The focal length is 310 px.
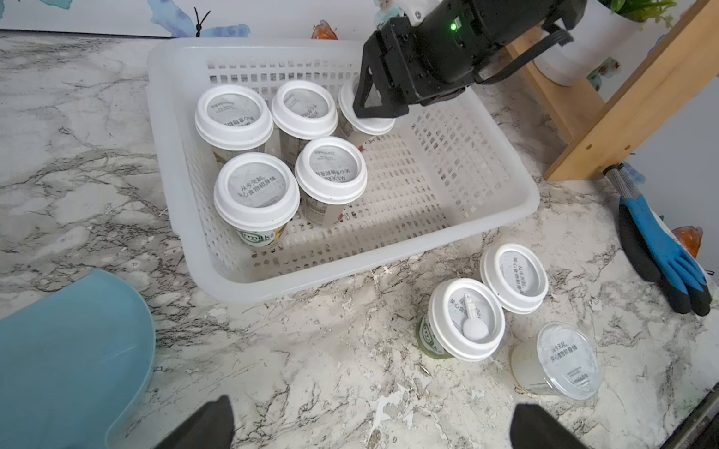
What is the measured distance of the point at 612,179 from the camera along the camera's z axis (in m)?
0.524

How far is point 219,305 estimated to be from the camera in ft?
0.969

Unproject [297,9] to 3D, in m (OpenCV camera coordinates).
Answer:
(-0.100, -0.325, 0.527)

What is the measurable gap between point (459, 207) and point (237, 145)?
0.268 m

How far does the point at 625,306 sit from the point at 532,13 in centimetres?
42.8

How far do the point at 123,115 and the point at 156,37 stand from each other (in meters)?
0.178

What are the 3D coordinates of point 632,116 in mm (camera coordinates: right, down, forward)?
(406, -151, 455)

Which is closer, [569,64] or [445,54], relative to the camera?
[445,54]

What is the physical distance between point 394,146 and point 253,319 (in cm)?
29.7

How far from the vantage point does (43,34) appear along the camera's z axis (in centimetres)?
40.9

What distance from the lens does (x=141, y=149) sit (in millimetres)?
359

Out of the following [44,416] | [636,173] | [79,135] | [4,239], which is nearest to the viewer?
[44,416]

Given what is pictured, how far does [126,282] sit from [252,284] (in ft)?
0.528

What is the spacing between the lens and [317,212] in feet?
1.060

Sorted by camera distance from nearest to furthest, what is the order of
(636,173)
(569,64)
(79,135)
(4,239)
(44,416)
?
(44,416) → (4,239) → (79,135) → (569,64) → (636,173)

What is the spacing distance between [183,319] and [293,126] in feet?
0.649

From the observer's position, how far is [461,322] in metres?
0.271

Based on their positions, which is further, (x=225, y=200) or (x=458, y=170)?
(x=458, y=170)

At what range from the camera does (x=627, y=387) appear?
35.9cm

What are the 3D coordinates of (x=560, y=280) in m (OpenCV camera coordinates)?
(0.280, 0.074, 0.419)

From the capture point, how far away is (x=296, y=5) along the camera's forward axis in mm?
522

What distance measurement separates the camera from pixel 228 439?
3.63 inches

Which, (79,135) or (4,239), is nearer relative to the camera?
(4,239)
